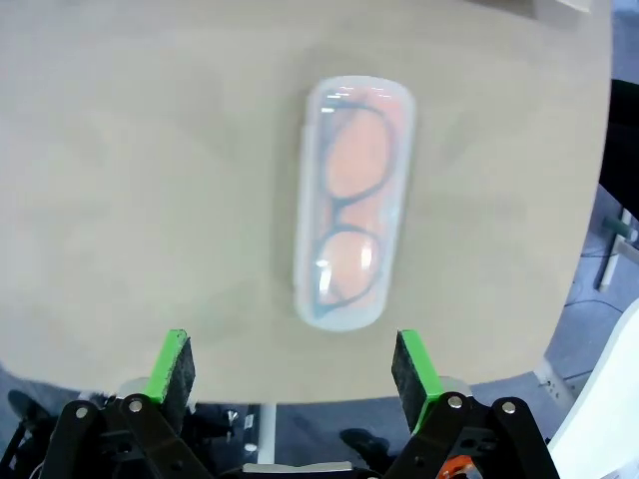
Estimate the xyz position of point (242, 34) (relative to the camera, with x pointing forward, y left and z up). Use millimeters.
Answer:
(190, 47, 128)

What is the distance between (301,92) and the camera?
0.679 ft

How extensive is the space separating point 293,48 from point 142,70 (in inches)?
3.83

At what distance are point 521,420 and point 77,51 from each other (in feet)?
0.99

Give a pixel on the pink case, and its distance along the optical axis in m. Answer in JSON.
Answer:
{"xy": [346, 200], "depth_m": 0.236}

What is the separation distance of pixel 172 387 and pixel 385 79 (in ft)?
0.66

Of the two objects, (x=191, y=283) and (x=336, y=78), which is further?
(x=191, y=283)

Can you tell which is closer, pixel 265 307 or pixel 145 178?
pixel 145 178

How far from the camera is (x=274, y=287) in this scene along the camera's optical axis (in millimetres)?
258

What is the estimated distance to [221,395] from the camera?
0.30 meters

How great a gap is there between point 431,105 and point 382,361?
0.21m

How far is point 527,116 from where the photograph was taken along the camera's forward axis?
21.9 cm

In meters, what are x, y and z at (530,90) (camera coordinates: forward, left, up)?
(0.211, -0.151, 0.112)

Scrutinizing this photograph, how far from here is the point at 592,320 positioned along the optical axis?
1456 millimetres

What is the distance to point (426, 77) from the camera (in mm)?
207

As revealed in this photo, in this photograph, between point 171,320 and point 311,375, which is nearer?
point 171,320

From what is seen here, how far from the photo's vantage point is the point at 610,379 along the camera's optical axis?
0.36 meters

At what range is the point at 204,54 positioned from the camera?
0.632 ft
